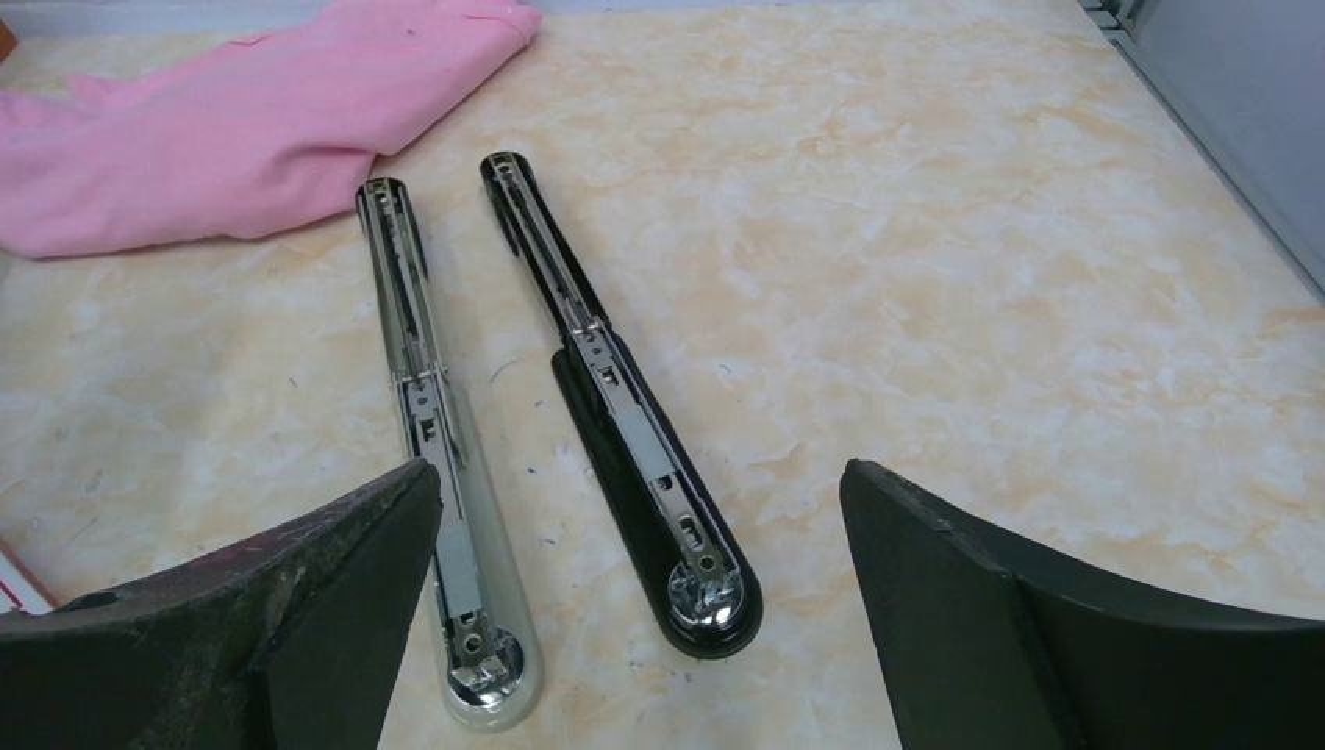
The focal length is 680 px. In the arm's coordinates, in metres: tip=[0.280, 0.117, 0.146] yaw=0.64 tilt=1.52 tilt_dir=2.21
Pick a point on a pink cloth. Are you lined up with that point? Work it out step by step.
Pink cloth: pixel (227, 144)
Going straight down, the gripper lands at: (665, 649)
Error right in the picture ≈ -0.237 m
Error up in the picture ≈ 0.253 m
Picture right, in the arm's axes = (cos(yaw), sin(yaw)) = (cos(0.64), sin(0.64)) = (0.802, 0.597)
Picture up, in the arm's axes = (-sin(yaw), cos(yaw)) = (-0.597, 0.802)
Move = error right × picture right + error up × picture up = -0.237 × (0.802, 0.597) + 0.253 × (-0.597, 0.802) = (-0.341, 0.061) m
New position = tip + move = (0.280, 0.117) + (-0.341, 0.061) = (-0.061, 0.178) m
Length of the move = √((-0.341)² + 0.061²) = 0.346 m
Lined up (within 0.02 m)? 0.346 ≥ 0.02, so no
